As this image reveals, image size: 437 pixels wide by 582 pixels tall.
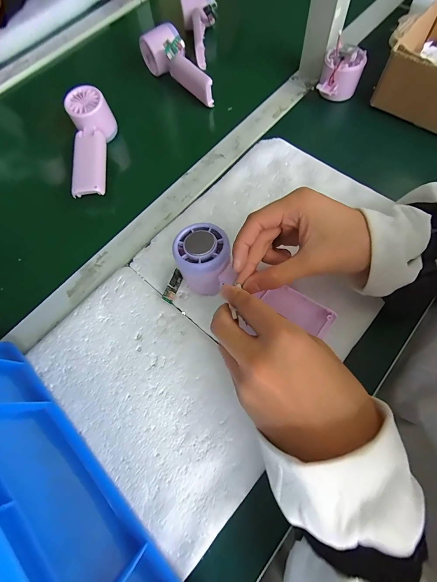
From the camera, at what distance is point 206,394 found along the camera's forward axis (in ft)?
0.907

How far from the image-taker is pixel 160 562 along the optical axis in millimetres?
226

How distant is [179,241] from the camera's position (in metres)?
0.284

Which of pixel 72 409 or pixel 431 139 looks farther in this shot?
pixel 431 139

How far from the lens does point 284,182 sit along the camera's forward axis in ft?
1.240

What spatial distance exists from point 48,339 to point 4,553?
205mm

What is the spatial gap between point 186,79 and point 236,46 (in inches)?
32.78

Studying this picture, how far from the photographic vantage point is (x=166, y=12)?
649 mm

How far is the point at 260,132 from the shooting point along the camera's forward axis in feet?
1.421

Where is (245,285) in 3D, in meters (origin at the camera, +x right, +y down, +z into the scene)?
(0.024, -0.005, 0.259)

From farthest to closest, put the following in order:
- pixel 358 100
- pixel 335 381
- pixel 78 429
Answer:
pixel 358 100 > pixel 78 429 > pixel 335 381

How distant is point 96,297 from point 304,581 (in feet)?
0.973

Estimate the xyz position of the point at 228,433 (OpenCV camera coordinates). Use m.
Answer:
(0.009, 0.130, 0.261)

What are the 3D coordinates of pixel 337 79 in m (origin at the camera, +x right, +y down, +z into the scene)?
(0.170, -0.302, 0.410)

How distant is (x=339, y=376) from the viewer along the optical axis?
173mm

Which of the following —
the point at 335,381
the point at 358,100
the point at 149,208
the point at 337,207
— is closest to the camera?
the point at 335,381

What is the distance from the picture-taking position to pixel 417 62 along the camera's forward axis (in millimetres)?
351

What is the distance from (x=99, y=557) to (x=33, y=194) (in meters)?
0.589

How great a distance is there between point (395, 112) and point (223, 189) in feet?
0.899

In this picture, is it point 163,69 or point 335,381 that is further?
point 163,69

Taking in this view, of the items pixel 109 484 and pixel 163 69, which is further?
pixel 163 69

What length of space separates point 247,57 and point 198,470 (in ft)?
4.381

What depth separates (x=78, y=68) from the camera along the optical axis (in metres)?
0.643
